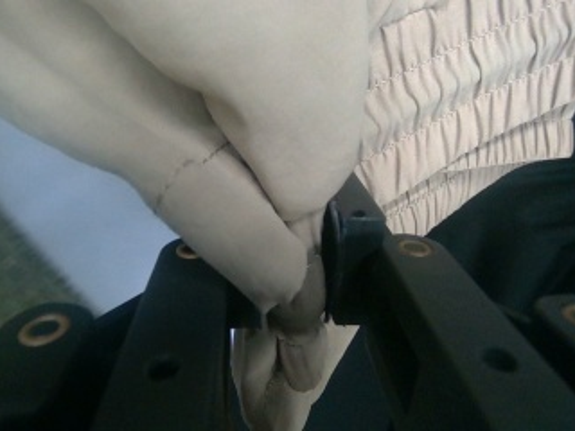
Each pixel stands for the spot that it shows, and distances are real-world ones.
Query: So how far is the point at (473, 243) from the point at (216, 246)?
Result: 229 mm
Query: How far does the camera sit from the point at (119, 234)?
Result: 174 mm
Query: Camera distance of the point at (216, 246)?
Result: 74 mm
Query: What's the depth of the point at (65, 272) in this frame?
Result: 171 mm
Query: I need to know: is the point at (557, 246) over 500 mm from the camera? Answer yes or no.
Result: no
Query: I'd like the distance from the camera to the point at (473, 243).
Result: 260 mm
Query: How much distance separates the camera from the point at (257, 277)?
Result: 76 mm
